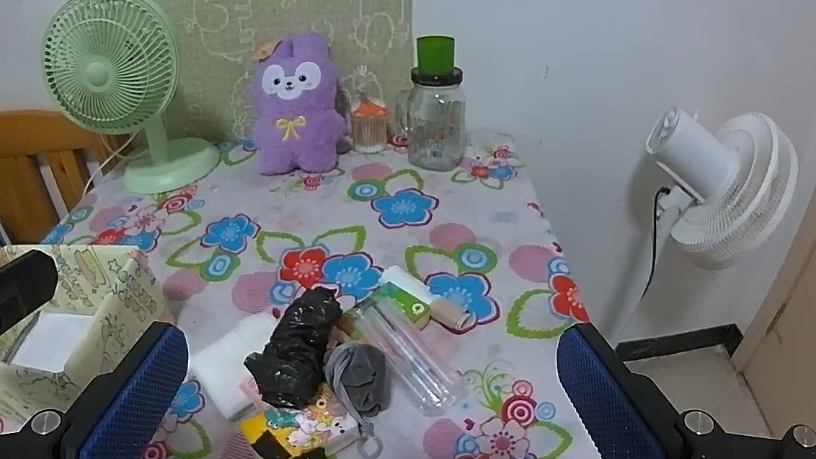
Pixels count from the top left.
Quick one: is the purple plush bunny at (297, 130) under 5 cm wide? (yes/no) No.
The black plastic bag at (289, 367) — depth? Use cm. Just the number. 29.5
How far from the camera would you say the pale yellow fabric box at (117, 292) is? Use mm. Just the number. 305
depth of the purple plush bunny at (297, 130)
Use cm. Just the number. 62.9
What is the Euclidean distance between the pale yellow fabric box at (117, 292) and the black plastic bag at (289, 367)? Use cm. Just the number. 15.0
